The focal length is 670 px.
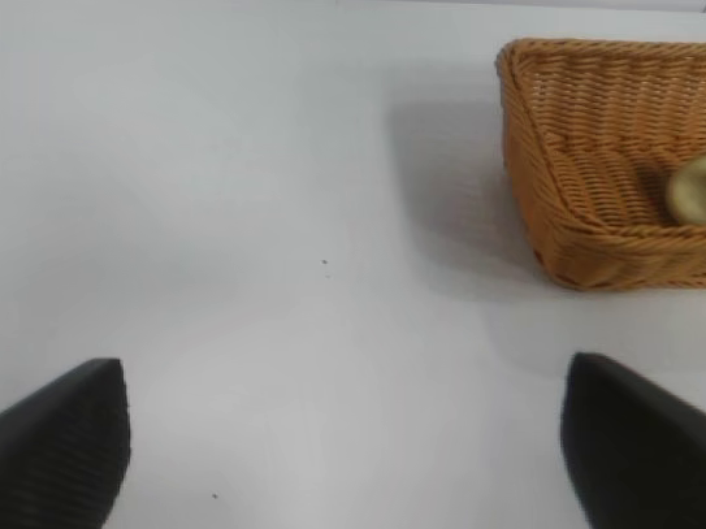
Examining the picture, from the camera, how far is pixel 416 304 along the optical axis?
1.457ft

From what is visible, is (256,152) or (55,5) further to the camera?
(55,5)

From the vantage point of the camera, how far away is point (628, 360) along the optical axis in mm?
432

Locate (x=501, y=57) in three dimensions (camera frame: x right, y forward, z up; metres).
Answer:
(0.104, 0.475, 0.146)

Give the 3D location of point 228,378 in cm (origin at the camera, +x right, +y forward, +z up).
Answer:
(-7.4, 39.8, -6.8)

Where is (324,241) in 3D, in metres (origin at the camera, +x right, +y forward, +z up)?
(-0.020, 0.471, 0.016)

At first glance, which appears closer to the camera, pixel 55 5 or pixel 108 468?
pixel 108 468

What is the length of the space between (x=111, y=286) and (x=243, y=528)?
0.583 ft

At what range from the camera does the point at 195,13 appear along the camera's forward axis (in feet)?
2.053

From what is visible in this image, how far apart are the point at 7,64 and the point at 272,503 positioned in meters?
0.429

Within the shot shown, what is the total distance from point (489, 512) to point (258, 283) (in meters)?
0.199

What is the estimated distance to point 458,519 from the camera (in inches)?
14.15

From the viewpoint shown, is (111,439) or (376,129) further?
(376,129)

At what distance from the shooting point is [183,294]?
0.432 metres

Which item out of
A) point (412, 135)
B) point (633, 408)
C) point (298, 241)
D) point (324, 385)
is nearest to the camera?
point (633, 408)

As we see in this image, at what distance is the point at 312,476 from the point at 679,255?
24.4cm

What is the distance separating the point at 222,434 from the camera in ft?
1.232

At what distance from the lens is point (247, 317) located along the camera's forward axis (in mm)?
425

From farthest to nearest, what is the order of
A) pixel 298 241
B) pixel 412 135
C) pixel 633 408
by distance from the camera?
1. pixel 412 135
2. pixel 298 241
3. pixel 633 408

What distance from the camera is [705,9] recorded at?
2.350 ft

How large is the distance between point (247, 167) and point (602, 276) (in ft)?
0.869

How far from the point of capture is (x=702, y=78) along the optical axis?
513 mm

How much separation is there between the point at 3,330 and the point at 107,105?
0.213 meters
